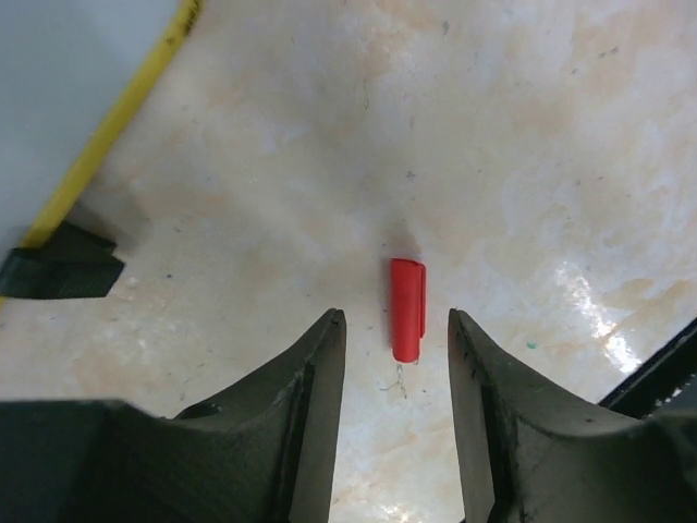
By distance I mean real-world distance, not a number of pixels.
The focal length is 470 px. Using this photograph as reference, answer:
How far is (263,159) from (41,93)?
0.219 ft

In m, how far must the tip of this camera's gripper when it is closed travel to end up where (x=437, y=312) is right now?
0.047

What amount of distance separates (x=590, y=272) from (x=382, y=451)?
122 millimetres

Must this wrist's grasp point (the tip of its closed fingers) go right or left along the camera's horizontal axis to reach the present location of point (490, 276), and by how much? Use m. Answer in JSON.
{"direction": "right", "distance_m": 0.043}

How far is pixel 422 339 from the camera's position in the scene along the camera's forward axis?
0.190 meters

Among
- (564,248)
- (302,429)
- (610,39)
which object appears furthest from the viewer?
(564,248)

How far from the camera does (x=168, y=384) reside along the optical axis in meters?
0.181

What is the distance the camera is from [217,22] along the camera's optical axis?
0.145m

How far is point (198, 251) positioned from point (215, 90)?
5.3cm

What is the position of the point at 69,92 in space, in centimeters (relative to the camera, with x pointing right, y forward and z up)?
(-6.0, 10.7, 3.7)

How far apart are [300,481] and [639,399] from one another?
220 mm

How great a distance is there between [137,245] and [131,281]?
1.3cm

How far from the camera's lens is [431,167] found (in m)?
0.170

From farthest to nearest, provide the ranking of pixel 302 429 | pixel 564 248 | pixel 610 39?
pixel 564 248 → pixel 610 39 → pixel 302 429

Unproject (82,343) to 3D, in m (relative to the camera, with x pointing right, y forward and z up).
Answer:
(-0.091, 0.171, -0.028)

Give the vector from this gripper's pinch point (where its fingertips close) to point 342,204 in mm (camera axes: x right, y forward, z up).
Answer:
(-17, 21, 40)

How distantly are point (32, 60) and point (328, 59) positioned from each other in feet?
0.271

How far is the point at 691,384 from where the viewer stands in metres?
0.230

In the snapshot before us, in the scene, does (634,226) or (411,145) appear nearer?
(411,145)

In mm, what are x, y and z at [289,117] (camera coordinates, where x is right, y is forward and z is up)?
(-19, 157, 47)

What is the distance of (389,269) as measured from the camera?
18.1 centimetres

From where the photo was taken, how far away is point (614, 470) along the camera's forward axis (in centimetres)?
4.0

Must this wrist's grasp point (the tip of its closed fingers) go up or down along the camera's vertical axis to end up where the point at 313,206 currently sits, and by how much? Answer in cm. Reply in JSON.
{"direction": "up", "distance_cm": 3.9}

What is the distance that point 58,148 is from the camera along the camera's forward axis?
114mm

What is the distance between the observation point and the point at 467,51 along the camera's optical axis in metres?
0.159

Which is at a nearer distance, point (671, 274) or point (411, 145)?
point (411, 145)

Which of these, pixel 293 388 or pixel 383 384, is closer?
pixel 293 388
